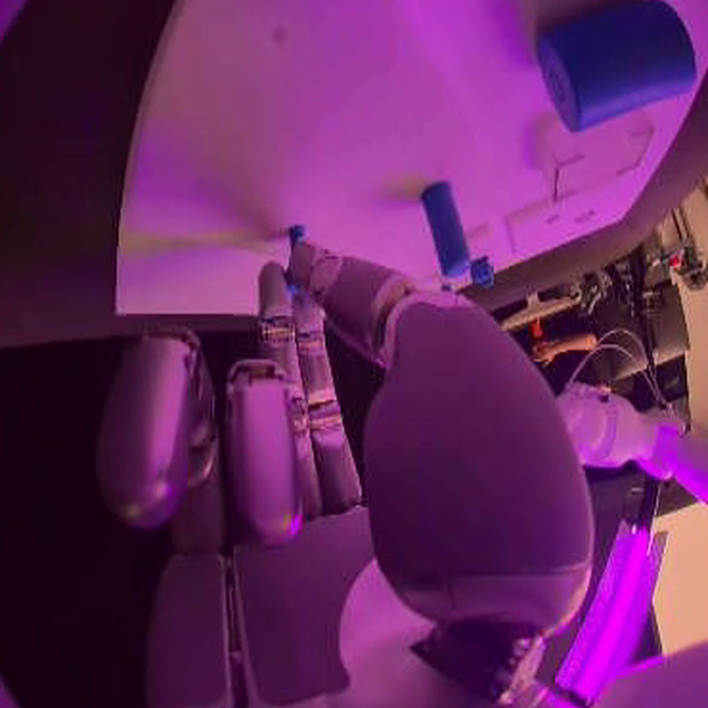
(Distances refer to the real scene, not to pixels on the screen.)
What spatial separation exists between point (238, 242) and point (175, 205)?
0.043m

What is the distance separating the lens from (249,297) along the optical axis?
0.208 meters

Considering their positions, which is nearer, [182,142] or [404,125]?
[182,142]

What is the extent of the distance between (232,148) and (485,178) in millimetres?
138

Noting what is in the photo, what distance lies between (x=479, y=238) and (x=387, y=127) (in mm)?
153

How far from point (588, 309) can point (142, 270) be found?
1730 mm

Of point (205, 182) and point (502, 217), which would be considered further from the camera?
point (502, 217)

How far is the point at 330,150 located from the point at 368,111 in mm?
21

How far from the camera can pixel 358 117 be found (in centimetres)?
8.2

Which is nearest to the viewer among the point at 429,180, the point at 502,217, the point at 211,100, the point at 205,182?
the point at 211,100

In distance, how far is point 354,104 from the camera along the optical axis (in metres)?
0.077

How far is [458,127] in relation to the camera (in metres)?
0.094

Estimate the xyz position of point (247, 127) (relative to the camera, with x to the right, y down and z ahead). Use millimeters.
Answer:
(-37, -62, 71)

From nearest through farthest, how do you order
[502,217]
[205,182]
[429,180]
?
[205,182] < [429,180] < [502,217]

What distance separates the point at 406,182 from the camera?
0.124 metres

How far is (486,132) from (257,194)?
0.363 feet

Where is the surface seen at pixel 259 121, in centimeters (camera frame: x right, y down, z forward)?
(-3.2, -6.3, 7.1)

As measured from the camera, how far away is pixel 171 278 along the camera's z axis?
13.5cm

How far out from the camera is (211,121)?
6.3 cm

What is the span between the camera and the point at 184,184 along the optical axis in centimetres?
8.0

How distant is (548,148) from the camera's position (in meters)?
0.099

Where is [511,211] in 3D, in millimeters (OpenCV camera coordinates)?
(125, -92, 171)

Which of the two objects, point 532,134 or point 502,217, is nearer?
point 532,134
